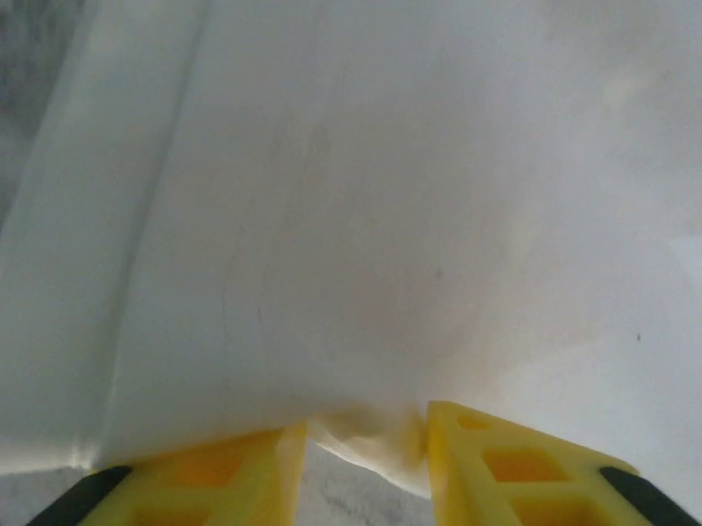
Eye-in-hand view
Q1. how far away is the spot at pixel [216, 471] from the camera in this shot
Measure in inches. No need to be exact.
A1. 3 in.

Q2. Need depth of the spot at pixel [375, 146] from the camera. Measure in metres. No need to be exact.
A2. I'd estimate 0.08 m.

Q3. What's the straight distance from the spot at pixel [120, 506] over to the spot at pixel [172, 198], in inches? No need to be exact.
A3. ~2 in

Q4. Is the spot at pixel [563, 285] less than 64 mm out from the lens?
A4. No

